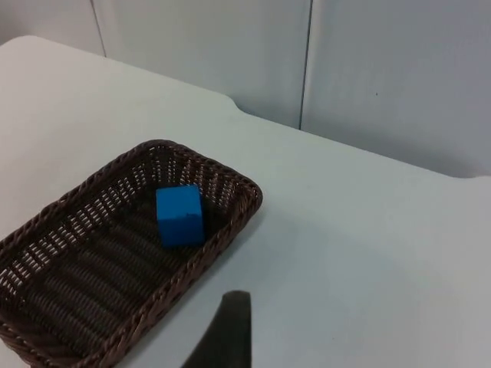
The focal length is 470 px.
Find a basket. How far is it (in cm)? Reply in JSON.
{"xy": [89, 277], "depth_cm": 52.5}
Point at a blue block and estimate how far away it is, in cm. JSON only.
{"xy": [179, 216], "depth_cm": 51.3}
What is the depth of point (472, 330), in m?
0.493
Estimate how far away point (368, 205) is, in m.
0.619
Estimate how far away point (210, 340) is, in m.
0.089
